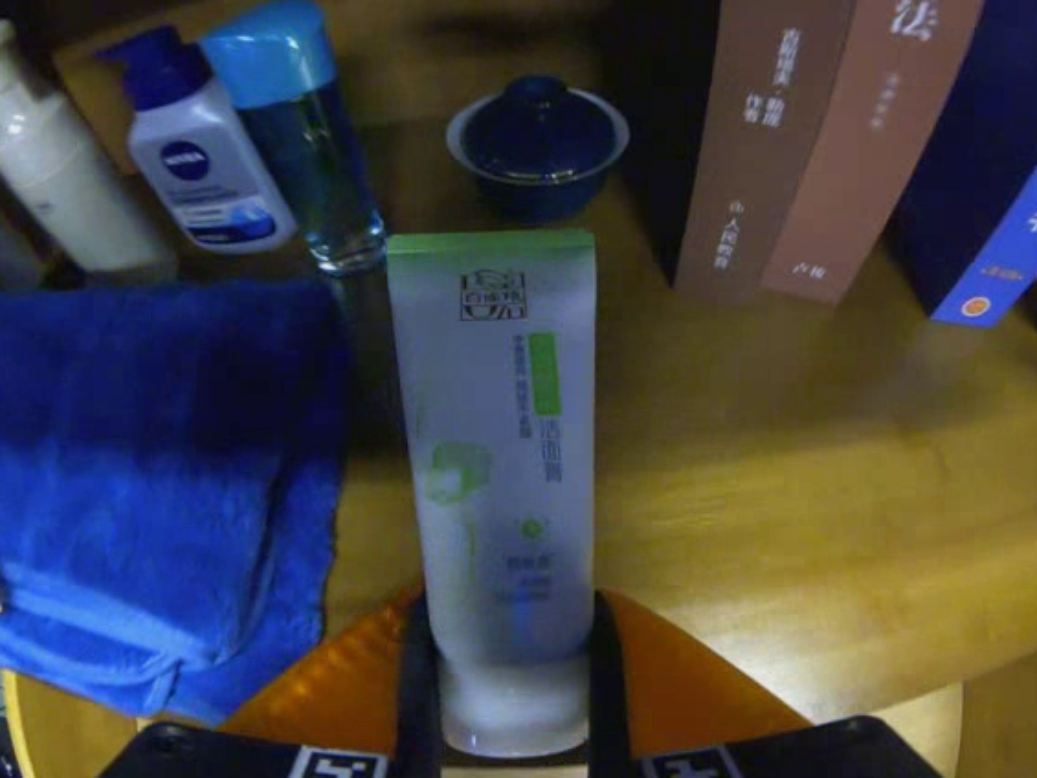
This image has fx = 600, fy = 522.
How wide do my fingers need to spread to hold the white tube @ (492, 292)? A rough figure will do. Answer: about 3 centimeters
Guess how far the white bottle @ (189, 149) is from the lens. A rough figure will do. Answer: about 21 centimeters
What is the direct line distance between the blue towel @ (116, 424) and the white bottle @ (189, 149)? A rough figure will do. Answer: about 14 centimeters
